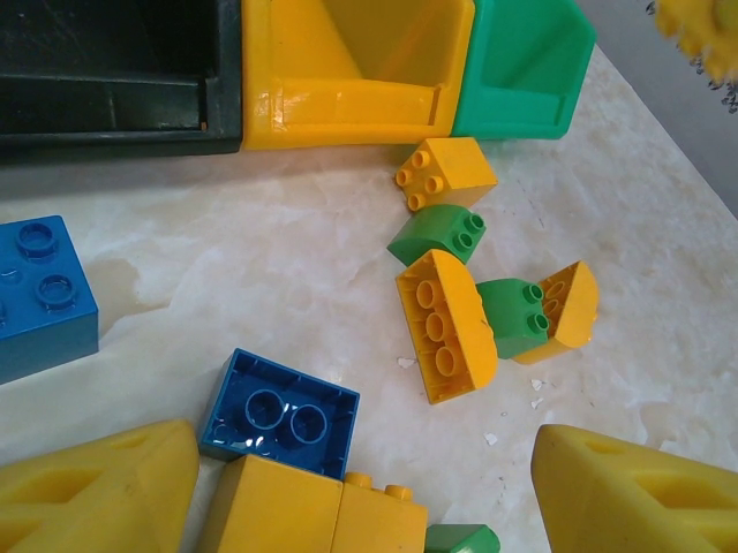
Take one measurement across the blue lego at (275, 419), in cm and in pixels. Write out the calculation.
Real span ≈ 4.9 cm
Edge pixels: (211, 398), (350, 444)
Span in pixels = sqrt((350 - 211)^2 + (444 - 398)^2) = 146 px
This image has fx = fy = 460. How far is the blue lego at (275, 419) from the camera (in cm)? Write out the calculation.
Distance from the camera = focal length * real span / span in pixels = 460 * 4.9 / 146 = 15.4 cm
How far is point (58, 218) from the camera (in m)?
0.127
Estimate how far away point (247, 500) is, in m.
0.125
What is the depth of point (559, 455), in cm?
8.2
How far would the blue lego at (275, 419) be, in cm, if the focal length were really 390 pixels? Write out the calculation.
Distance from the camera = focal length * real span / span in pixels = 390 * 4.9 / 146 = 13.1 cm
